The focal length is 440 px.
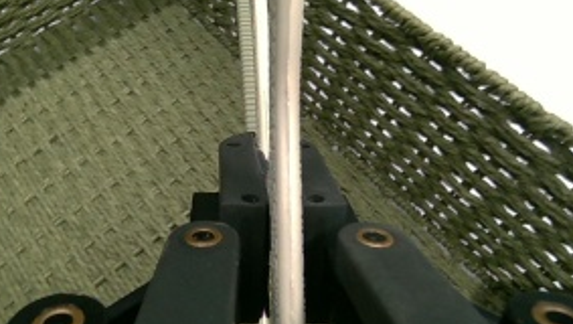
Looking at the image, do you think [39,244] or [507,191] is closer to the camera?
[507,191]

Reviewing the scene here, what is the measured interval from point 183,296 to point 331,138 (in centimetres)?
24.1

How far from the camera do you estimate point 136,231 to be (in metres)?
0.253

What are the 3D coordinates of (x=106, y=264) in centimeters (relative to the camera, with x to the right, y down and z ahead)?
(-10.4, 5.9, 24.1)

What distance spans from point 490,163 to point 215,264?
0.177 m

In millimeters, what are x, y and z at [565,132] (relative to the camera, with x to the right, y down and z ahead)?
(105, -11, 180)

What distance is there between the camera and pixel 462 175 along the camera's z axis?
0.230 m

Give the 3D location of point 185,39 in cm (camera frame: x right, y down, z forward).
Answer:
(-7.7, -9.3, 32.8)

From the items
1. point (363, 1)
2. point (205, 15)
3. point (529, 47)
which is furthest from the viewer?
point (529, 47)

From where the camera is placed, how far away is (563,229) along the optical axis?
204 millimetres

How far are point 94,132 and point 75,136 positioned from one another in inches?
0.48

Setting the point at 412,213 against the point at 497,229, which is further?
the point at 412,213

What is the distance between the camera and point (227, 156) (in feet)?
0.361

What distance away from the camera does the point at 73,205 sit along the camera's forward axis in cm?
25.5

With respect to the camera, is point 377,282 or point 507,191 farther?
point 507,191

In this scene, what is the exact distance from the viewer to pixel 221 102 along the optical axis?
304 mm

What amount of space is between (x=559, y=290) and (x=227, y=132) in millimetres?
201

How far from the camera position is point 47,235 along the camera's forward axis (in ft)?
0.801

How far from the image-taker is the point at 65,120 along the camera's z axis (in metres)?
0.282

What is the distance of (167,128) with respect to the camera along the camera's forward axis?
11.37 inches

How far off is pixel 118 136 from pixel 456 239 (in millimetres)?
218

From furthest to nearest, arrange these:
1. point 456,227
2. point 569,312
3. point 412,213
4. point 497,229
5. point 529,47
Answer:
point 529,47
point 412,213
point 456,227
point 497,229
point 569,312

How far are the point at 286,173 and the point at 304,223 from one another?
0.017m
